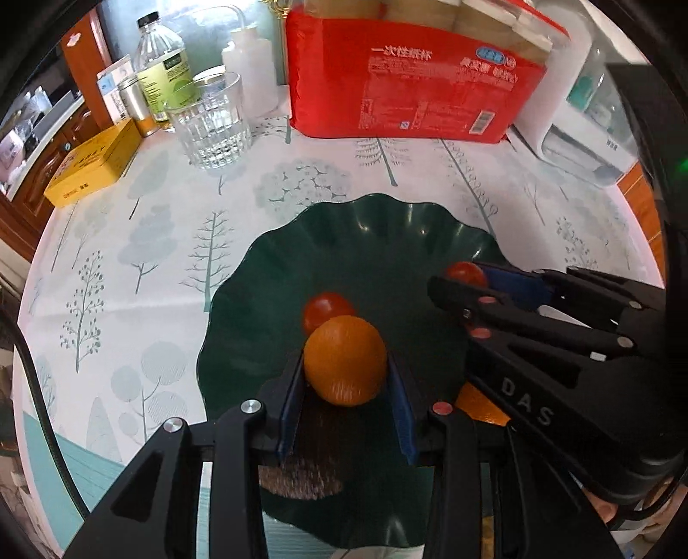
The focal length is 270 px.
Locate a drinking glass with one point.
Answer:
(211, 125)

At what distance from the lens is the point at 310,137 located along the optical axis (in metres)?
0.255

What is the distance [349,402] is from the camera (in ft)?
0.327

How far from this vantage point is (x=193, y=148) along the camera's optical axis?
211 mm

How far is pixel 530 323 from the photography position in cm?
7.0

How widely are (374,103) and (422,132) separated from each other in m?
0.075

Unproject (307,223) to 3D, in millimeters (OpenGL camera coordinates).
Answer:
(-24, 47, -180)

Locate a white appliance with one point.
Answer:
(576, 125)

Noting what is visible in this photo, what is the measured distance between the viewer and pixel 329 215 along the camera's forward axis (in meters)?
0.182

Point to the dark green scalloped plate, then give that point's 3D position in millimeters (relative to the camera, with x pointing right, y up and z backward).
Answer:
(379,228), at (27, 46, -189)

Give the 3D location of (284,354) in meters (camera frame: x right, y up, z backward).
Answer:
(-0.037, -0.040, -0.162)

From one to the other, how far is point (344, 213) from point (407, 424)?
149mm

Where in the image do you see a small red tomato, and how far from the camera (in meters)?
(324, 308), 0.148 meters

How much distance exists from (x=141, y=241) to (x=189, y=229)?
5.7cm

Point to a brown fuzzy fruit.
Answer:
[301, 475]

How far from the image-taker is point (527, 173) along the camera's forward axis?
10.25 inches

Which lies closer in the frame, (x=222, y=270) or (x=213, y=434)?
(x=213, y=434)

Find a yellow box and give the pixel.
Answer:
(93, 161)

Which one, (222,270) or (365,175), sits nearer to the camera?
(222,270)

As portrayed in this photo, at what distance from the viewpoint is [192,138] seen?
0.654 feet

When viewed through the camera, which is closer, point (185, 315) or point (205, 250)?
point (185, 315)

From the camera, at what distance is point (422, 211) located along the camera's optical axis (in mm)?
189

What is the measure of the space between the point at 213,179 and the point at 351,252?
6.63 inches
